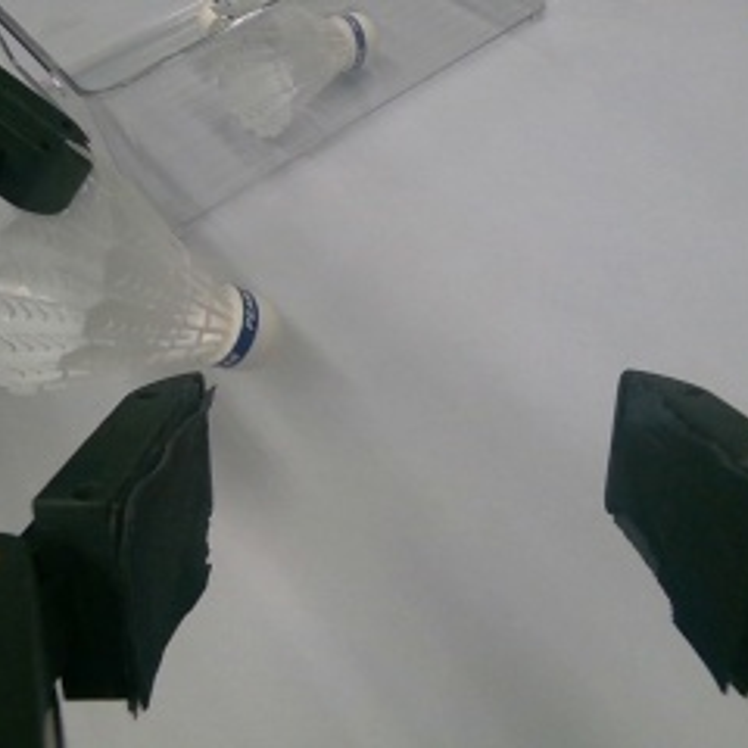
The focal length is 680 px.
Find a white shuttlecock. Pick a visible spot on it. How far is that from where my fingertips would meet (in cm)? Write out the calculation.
Where the fingertips would meet: pixel (407, 413), depth ≈ 11.2 cm
White shuttlecock: pixel (104, 306), depth ≈ 17.6 cm
Forward = object depth - fingertip depth = 17.6 - 11.2 = 6.4 cm
Right of the fingertips ≈ -7.4 cm
Down from the fingertips ≈ -2.4 cm
Total distance = sqrt(forward^2 + right^2 + down^2) = sqrt(6.4^2 + (-7.4)^2 + (-2.4)^2) = 10.1 cm
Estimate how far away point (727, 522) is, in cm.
7.4
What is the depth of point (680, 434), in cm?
8.3
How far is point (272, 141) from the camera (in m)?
0.330
